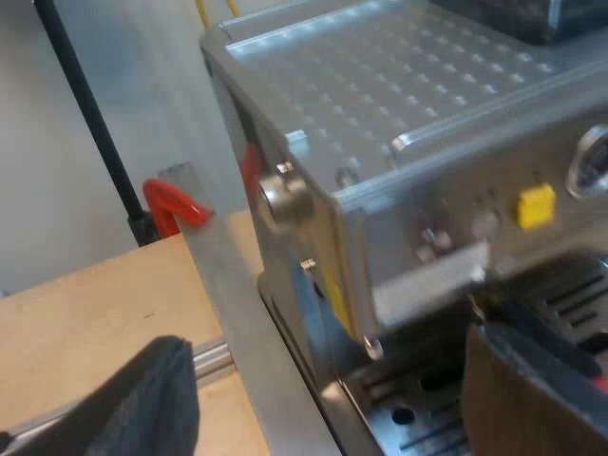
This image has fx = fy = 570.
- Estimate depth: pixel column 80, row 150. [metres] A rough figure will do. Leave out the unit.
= 1.11
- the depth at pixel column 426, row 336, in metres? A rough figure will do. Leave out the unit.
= 0.52
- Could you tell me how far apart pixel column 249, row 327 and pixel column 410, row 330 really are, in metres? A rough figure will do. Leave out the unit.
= 0.17
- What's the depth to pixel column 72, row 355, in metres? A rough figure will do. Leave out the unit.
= 0.66
